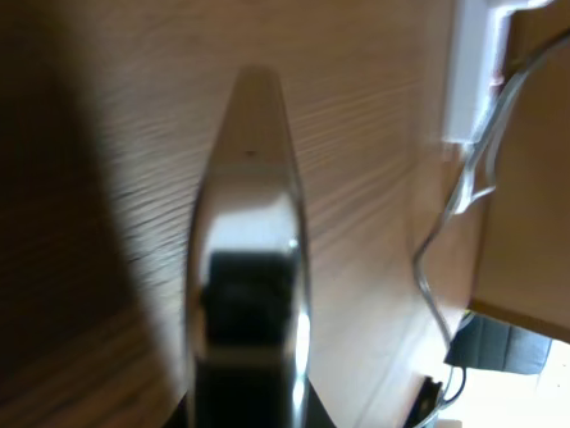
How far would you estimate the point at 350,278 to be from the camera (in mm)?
234

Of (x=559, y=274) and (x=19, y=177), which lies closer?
(x=19, y=177)

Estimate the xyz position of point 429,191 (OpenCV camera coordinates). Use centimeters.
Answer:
(11.8, -1.8, 34.7)

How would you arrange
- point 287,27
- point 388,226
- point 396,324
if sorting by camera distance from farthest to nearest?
point 396,324
point 388,226
point 287,27

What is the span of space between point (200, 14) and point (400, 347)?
329 mm

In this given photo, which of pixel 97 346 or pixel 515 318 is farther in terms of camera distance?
pixel 515 318

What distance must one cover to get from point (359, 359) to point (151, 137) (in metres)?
0.22

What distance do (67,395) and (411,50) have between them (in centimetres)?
24.5

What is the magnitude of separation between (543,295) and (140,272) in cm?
78.1

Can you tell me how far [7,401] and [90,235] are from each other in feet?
0.13

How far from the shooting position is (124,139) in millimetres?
97

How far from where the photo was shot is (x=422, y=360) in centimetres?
46.4

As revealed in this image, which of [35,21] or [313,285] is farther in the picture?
[313,285]

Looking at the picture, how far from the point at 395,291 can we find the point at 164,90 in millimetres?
255

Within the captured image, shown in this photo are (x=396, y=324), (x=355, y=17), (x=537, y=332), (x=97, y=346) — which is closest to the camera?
(x=97, y=346)

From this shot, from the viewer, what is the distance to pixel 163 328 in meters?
0.12

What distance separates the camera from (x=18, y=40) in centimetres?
7.4

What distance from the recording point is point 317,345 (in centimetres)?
21.1

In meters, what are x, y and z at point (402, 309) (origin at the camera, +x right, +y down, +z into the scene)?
(0.095, 0.078, 0.343)

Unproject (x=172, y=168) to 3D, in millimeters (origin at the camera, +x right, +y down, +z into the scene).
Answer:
(-30, -12, 111)

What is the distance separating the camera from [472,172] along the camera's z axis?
1.298ft

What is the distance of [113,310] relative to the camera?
10.2 cm

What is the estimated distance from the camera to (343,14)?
175 mm
